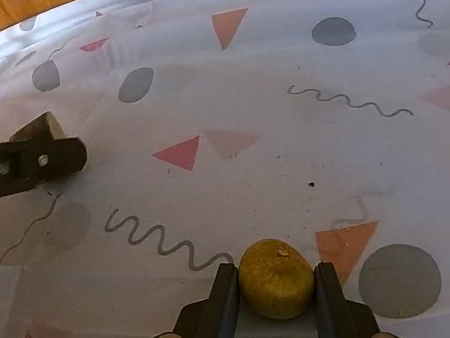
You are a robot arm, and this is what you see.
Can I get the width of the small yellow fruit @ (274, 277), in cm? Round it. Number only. 3
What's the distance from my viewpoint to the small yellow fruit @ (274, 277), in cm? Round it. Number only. 11
